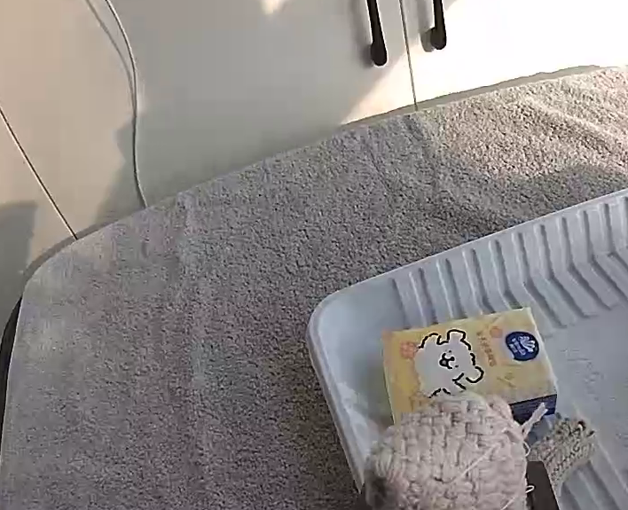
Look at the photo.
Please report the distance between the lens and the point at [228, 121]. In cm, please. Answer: ~52.1cm
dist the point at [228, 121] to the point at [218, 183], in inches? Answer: ~3.6in
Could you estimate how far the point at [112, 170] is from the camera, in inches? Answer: ~20.4in
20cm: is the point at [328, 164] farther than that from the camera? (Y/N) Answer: Y
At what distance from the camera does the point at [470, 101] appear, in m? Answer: ~0.453m
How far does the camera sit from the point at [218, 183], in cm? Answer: ~45.8cm
